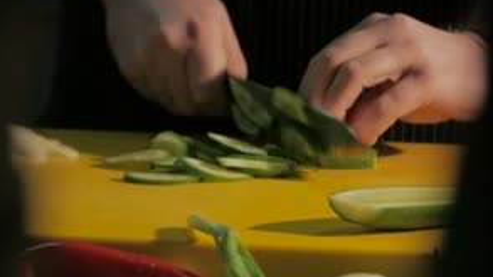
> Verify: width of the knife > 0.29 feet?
No
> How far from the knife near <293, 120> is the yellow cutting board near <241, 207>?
0.8 feet
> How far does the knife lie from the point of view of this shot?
6.4 feet
